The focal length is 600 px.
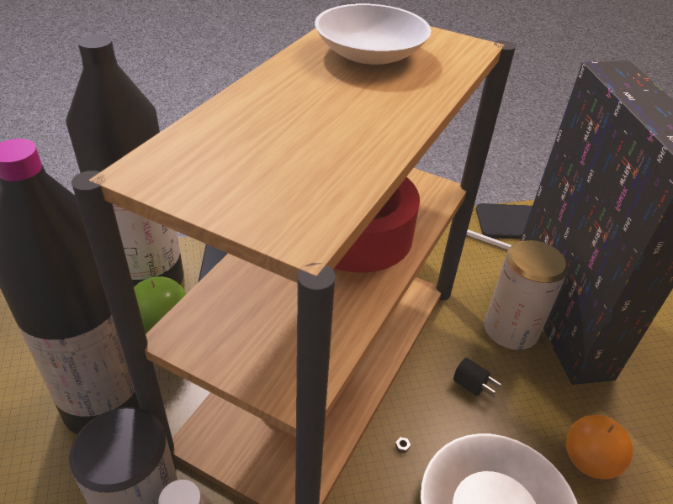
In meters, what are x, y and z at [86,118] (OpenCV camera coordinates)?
(-0.240, -0.128, 0.575)

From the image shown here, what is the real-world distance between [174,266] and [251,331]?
277 millimetres

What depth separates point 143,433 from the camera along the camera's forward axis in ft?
1.60

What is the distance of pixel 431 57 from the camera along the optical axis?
52.0 centimetres

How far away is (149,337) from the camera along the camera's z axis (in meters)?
0.48

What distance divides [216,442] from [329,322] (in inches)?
12.55

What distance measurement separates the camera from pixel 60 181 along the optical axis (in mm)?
2331

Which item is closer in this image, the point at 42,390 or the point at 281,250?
the point at 281,250

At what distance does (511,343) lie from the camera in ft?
2.30

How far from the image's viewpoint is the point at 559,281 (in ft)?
2.09

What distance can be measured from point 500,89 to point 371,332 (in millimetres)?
264

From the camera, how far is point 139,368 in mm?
481

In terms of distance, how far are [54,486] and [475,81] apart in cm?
52.7

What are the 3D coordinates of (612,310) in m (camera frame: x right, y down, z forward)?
(0.272, 0.058, 0.593)

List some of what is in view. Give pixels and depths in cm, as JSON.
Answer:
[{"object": "can", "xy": [122, 458], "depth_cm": 47.1}, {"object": "bottle", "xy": [58, 291], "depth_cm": 46.3}, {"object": "bowl", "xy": [372, 32], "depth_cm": 53.9}, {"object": "charger", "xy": [474, 378], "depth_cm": 64.5}]

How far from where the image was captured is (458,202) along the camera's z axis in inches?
24.95

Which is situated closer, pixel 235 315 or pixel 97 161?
pixel 235 315

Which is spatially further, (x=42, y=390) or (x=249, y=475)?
(x=42, y=390)
